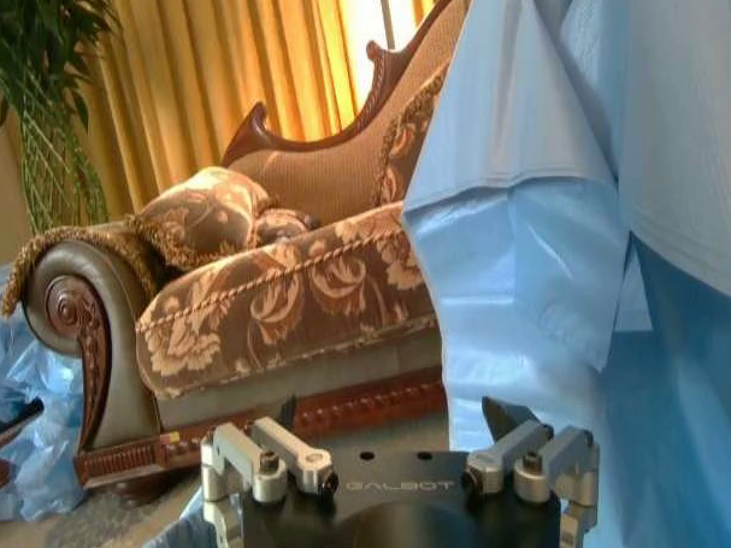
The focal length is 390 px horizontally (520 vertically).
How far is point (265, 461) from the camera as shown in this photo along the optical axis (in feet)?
0.452

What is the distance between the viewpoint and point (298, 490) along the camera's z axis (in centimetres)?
13.6

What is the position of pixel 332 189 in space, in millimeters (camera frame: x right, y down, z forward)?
(-143, -279, 1729)

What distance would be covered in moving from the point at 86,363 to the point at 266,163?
1001mm

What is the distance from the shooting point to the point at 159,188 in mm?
2644

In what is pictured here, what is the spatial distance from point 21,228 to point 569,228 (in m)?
2.912

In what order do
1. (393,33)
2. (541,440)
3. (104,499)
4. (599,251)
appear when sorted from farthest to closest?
1. (393,33)
2. (104,499)
3. (599,251)
4. (541,440)

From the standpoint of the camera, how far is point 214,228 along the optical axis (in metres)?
1.141

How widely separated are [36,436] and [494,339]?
1536mm

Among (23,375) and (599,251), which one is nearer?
(599,251)

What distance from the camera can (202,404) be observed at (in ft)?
3.439

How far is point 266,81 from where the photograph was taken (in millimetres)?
2450

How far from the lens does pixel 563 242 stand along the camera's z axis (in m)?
0.194

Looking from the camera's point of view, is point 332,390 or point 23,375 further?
point 23,375

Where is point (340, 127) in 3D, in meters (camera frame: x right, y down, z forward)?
(-0.155, -0.678, 2.412)

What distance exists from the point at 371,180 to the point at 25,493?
143.2 cm

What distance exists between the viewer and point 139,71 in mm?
2488

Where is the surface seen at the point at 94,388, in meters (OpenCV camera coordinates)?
(-0.738, 0.234, 1.058)

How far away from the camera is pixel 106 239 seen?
1.032m

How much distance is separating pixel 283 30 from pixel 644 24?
2.524 meters

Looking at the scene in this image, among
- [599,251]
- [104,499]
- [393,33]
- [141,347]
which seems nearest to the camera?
[599,251]

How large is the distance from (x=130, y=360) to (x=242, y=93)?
1.781m
